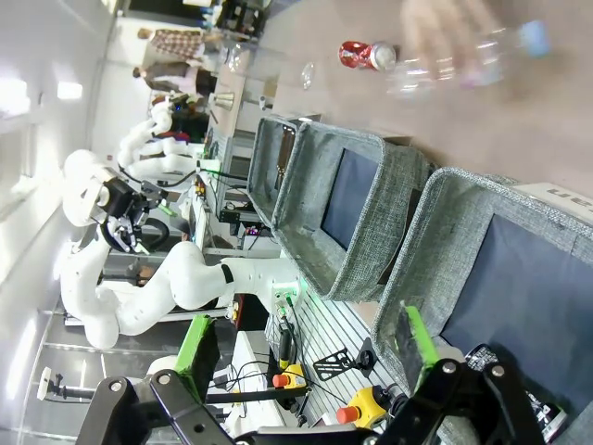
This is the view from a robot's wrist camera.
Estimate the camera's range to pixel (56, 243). 337.2 cm
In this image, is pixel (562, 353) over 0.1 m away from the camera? yes
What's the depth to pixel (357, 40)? 59.4 cm
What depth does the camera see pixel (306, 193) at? 66.1 cm
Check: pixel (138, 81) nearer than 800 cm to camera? yes
